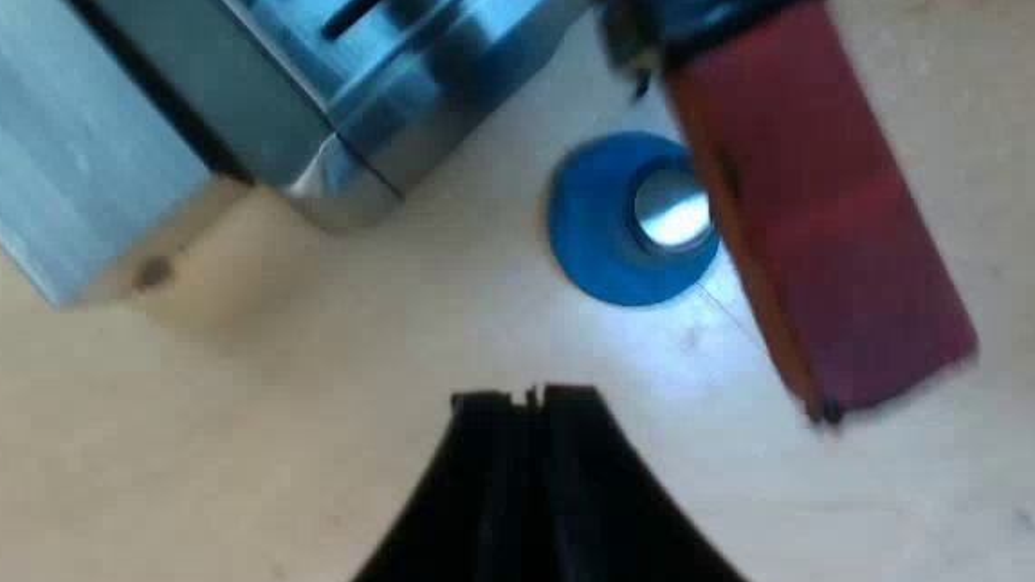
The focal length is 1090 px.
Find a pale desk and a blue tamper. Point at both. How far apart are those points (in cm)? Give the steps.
Pale desk: pixel (186, 487), depth ≈ 32.1 cm
Blue tamper: pixel (633, 220), depth ≈ 25.6 cm
Offset across the image ≈ 14.6 cm
Depth offset = 32.1 - 25.6 = 6.5 cm
Distance = √(offset across the image² + depth offset²) = √(14.6² + 6.5²) = 16.0 cm
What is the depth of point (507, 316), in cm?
32.4
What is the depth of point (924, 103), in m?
0.329
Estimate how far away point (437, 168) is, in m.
0.325
